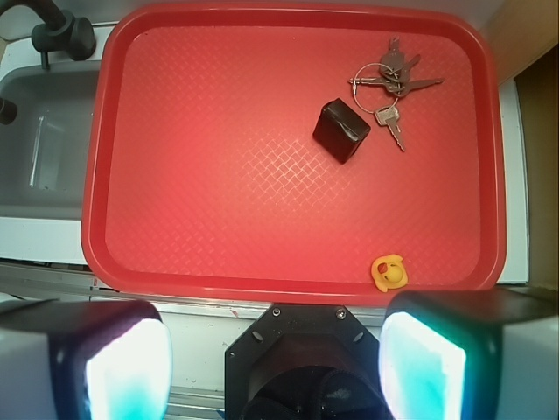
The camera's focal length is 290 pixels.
Would the yellow duck go between two walls 1 centimeter apart?
Answer:
no
Can you tell how far the black box is from the camera?
Answer:
I'd say 25.8 centimeters.
Next, the distance between the black box at pixel column 341, row 130 and the yellow duck at pixel column 389, row 272.
Answer:
About 14.8 centimeters apart.
So how far away from us is the tray in this picture?
Answer:
Maybe 30.8 centimeters.
